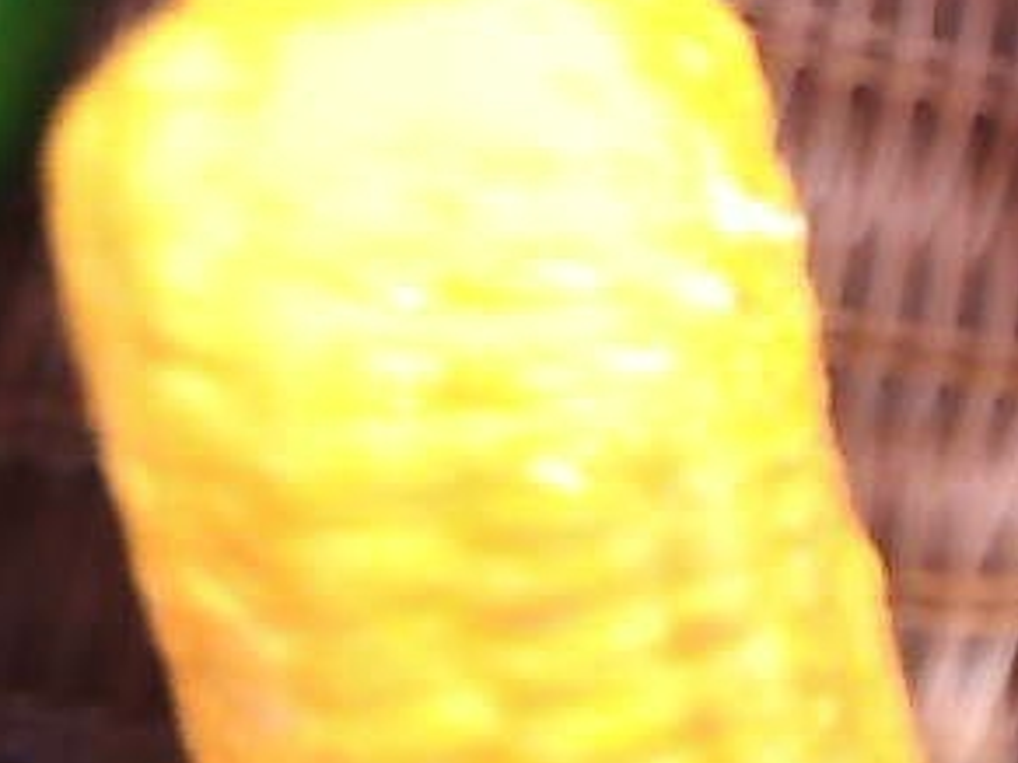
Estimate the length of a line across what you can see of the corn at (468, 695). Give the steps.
True size ≈ 4.9 cm
Opposite edges: (192, 758), (885, 601)
Apparent size = √((885 − 192)² + (758 − 601)²) = 711 px
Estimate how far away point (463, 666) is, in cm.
9.7
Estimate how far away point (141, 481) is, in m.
0.096
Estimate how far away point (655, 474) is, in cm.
9.7
